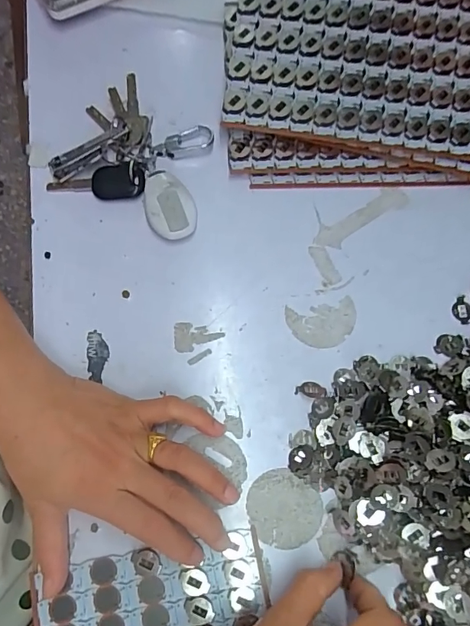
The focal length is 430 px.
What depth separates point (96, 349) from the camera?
0.320 metres

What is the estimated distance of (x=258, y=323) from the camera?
1.097 ft

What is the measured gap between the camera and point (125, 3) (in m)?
0.417

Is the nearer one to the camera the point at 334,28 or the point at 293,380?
the point at 293,380

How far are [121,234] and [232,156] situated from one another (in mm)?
109

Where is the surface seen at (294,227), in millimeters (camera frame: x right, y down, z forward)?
(47, -65, 361)

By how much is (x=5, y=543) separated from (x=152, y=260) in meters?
0.233

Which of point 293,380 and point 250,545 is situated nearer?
point 250,545

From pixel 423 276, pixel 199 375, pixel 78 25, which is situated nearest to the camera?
pixel 199 375

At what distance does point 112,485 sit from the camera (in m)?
0.251

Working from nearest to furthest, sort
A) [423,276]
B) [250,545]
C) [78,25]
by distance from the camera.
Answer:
[250,545], [423,276], [78,25]

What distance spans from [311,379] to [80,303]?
188mm

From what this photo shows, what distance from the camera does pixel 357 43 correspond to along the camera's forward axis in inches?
15.13

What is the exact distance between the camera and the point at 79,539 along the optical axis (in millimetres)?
272

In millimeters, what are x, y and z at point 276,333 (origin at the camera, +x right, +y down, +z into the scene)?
(32, 19, 335)

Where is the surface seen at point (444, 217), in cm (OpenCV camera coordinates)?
(17.0, -7.4, 37.5)

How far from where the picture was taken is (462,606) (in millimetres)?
248

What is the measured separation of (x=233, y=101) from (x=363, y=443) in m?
0.278

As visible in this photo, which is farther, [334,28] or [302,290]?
[334,28]

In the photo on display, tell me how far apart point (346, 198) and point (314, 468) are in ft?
0.721

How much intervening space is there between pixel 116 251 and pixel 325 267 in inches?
6.59

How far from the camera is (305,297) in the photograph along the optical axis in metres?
0.345

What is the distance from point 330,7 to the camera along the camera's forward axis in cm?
39.1
